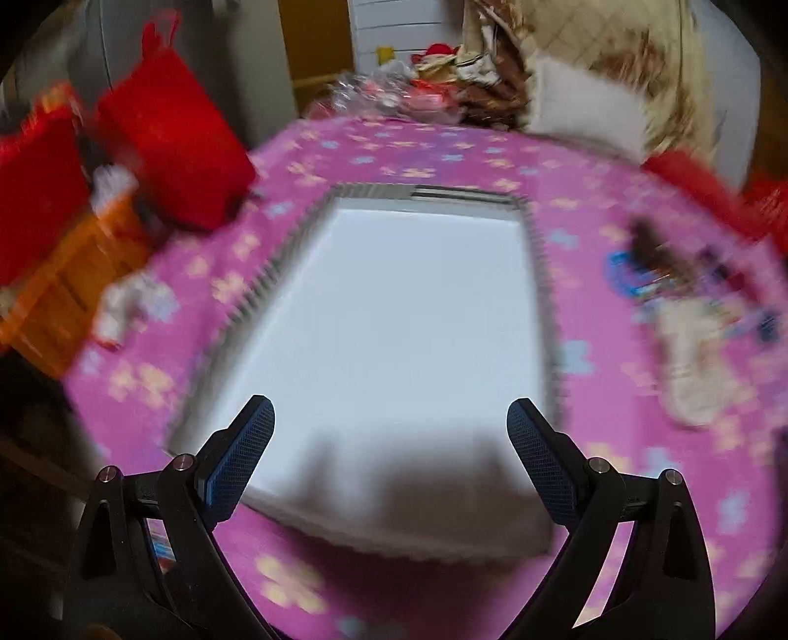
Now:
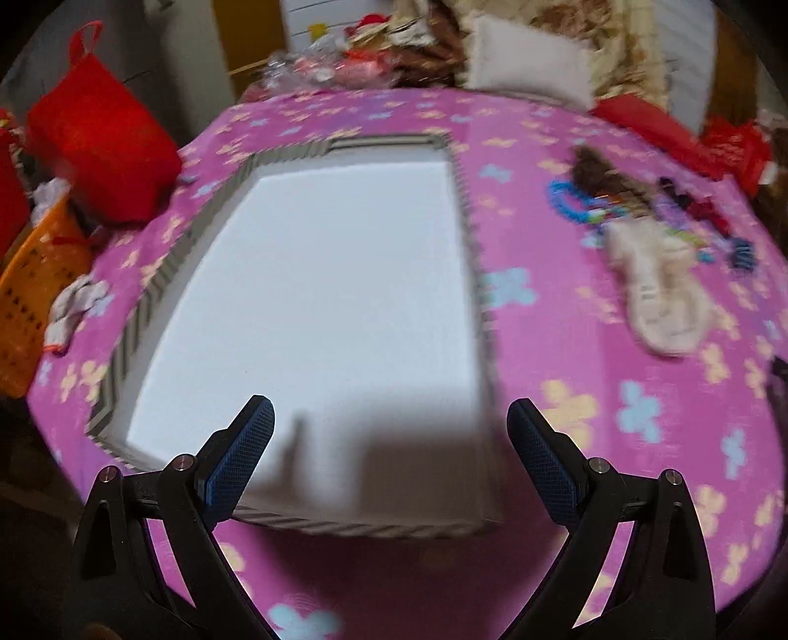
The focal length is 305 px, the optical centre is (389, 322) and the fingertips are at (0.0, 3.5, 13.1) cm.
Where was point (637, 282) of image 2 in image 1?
[676, 360]
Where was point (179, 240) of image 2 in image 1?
[264, 264]
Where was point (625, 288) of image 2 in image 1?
[665, 365]
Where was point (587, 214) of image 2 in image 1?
[640, 290]
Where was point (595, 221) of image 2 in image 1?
[646, 296]
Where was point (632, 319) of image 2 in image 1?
[669, 391]
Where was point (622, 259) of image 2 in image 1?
[666, 336]
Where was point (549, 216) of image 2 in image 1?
[607, 289]
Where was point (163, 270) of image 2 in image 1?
[249, 294]
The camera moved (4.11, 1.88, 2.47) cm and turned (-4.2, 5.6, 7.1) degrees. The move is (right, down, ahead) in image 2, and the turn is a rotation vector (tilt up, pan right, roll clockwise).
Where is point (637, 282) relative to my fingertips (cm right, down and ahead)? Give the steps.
In image 1: (676, 360)
Lens distortion: too large to triangulate
Depth ≈ 15.4 cm
Right of the camera ≈ 16.8 cm
Down from the camera ≈ -2.7 cm
From the fingertips = (right, down, depth) - fingertips = (16.8, -2.7, 15.4) - (0.0, 3.5, 13.1) = (16.8, -6.2, 2.3) cm
Between the fingers? no
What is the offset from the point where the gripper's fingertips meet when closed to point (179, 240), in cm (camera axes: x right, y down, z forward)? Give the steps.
In image 1: (264, 264)
Lens distortion: too large to triangulate
Depth ≈ 20.8 cm
Right of the camera ≈ -18.0 cm
Down from the camera ≈ -7.0 cm
From the fingertips = (right, down, depth) - fingertips = (-18.0, -7.0, 20.8) - (0.0, 3.5, 13.1) = (-18.0, -10.5, 7.7) cm
Between the fingers? no
